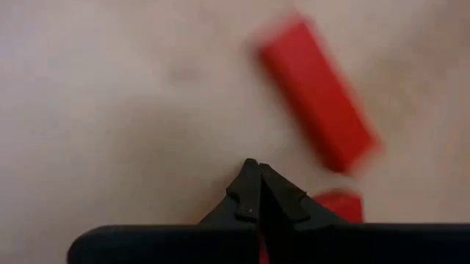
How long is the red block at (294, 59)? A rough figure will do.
0.07 m.
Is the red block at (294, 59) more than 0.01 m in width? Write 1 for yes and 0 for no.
1
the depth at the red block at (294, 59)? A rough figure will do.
0.10 m.
